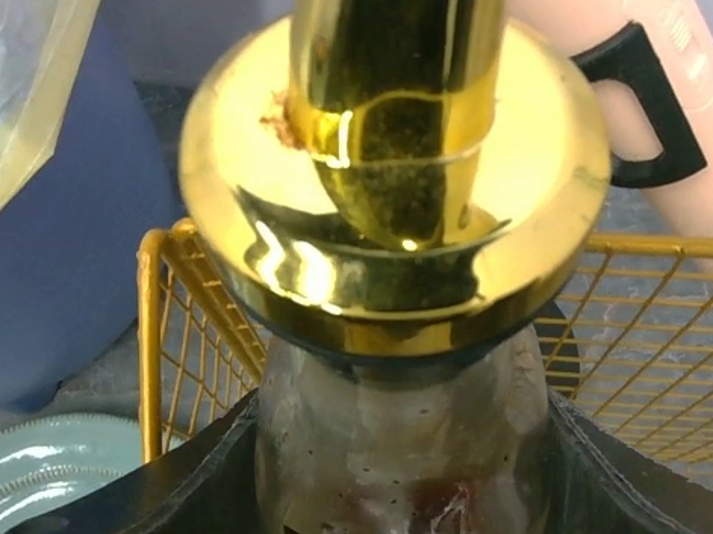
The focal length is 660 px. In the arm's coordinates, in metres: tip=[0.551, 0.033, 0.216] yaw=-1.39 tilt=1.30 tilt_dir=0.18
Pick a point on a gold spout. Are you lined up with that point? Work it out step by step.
Gold spout: at (394, 158)
Where the gripper would land if lowered straight down: (405, 400)
Error right in the image ~ -0.003 m
Error up in the image ~ -0.003 m
Image right, in the arm's axes = (cos(yaw), sin(yaw)) = (cos(-1.39), sin(-1.39)) = (0.180, -0.984)
Image up, in the arm's axes = (-sin(yaw), cos(yaw)) = (0.984, 0.180)
Move = error right * image right + error up * image up = -0.003 * (0.180, -0.984) + (-0.003) * (0.984, 0.180) = (-0.003, 0.002) m
Goal = tip + move = (0.551, 0.033) + (-0.003, 0.002) = (0.548, 0.035) m
Distance to move = sqrt((-0.003)**2 + 0.002**2) = 0.004 m
Lined up (within 0.02 m)? 0.004 < 0.02, so yes
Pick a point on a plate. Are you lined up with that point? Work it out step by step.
Plate: at (47, 460)
Where the gripper would land if lowered straight down: (405, 400)
Error right in the image ~ -0.178 m
Error up in the image ~ 0.024 m (measured parallel to the ground, though from here the point appears below the landing spot)
Image right, in the arm's axes = (cos(yaw), sin(yaw)) = (cos(-1.39), sin(-1.39)) = (0.180, -0.984)
Image up, in the arm's axes = (-sin(yaw), cos(yaw)) = (0.984, 0.180)
Move = error right * image right + error up * image up = -0.178 * (0.180, -0.984) + 0.024 * (0.984, 0.180) = (-0.008, 0.179) m
Goal = tip + move = (0.551, 0.033) + (-0.008, 0.179) = (0.543, 0.212) m
Distance to move = sqrt((-0.008)**2 + 0.179**2) = 0.179 m
Lined up (within 0.02 m)? 0.179 >= 0.02, so no
